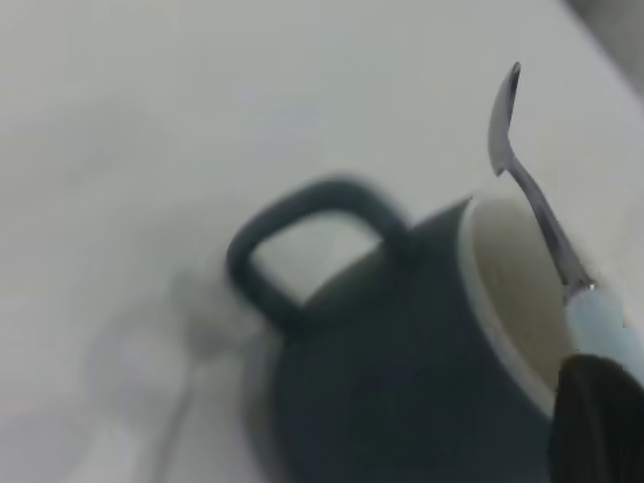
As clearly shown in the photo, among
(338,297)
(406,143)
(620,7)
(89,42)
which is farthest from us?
(620,7)

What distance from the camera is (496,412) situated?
0.698ft

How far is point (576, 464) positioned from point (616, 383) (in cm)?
1.3

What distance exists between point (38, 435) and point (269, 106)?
0.606ft

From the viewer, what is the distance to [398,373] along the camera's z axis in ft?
0.74

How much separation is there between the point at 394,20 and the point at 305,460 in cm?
30.6

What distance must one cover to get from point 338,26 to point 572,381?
0.34m

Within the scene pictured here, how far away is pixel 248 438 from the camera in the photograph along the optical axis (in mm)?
250

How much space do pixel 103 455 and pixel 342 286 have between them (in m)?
0.08

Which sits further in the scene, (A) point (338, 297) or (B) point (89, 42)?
(B) point (89, 42)

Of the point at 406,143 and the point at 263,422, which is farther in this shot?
the point at 406,143

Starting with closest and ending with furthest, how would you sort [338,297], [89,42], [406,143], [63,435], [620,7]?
[63,435] → [338,297] → [89,42] → [406,143] → [620,7]

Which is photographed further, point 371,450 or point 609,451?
point 371,450

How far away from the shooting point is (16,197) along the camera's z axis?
0.24 m

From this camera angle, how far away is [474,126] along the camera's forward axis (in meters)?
0.47

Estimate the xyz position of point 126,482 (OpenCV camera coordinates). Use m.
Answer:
(-0.051, 0.063, 0.217)

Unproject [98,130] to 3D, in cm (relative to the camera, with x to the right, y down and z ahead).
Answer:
(-7.5, -3.7, 27.7)

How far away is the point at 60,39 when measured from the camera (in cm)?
28.9

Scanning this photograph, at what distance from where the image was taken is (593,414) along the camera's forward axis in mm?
108

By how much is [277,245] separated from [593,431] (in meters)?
0.21

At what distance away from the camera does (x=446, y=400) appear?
8.58 inches

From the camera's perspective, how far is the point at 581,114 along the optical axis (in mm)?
617

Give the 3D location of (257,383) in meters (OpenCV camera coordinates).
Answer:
(-0.021, 0.045, 0.263)
